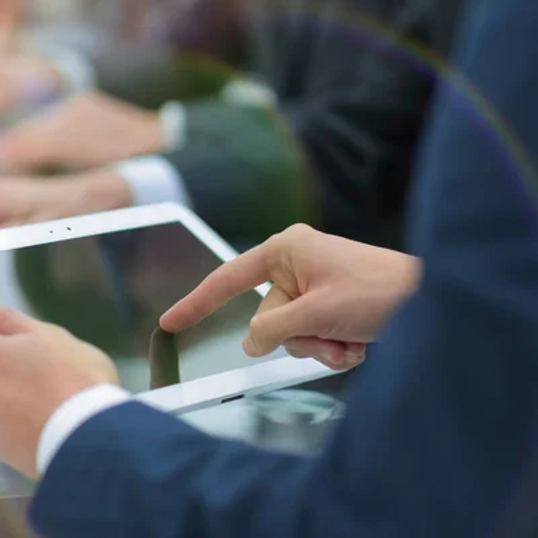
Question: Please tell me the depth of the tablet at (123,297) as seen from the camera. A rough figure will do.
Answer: Depth: 39 in.

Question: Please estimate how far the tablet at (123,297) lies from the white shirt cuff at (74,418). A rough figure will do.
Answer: About 9 in apart.

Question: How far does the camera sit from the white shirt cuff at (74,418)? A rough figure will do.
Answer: Close to 30 in.

